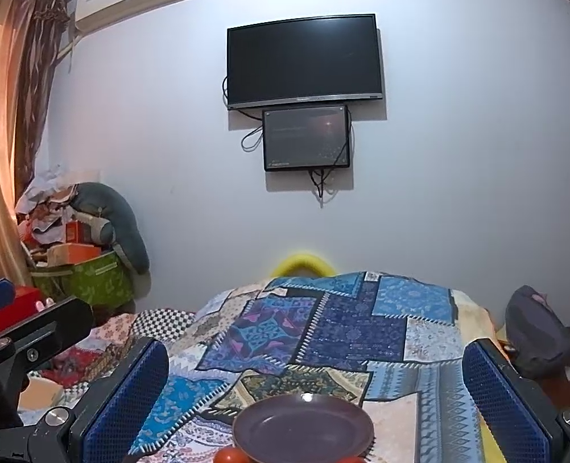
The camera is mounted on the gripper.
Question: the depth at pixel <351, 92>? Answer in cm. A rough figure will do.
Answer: Maybe 149 cm.

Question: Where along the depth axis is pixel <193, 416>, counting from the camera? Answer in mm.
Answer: 485 mm from the camera.

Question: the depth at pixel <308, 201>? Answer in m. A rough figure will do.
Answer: The camera is 1.68 m from pixel <308, 201>.

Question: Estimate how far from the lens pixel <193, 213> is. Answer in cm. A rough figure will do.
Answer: Estimated at 180 cm.

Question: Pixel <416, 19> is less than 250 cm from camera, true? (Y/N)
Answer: Y

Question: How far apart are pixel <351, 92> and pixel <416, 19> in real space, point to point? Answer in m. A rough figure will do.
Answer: About 0.55 m.

